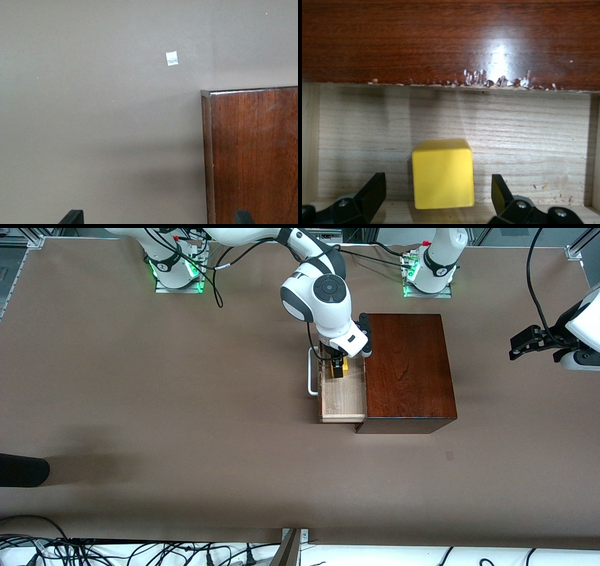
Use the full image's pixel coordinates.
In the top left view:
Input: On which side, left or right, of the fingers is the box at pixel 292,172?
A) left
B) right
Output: B)
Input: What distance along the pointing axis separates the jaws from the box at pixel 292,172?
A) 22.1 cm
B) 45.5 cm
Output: A)
